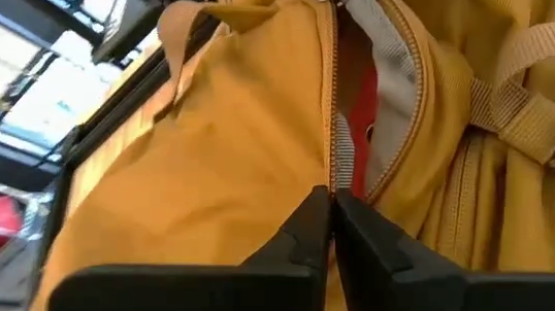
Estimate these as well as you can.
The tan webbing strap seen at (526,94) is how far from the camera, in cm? 11.1 cm
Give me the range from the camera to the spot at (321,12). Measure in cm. 13.6 cm
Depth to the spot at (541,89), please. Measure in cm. 11.5 cm
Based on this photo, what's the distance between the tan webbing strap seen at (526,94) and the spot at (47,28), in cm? 339.2 cm
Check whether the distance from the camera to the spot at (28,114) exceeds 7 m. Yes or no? no
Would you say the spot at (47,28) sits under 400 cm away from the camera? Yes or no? yes
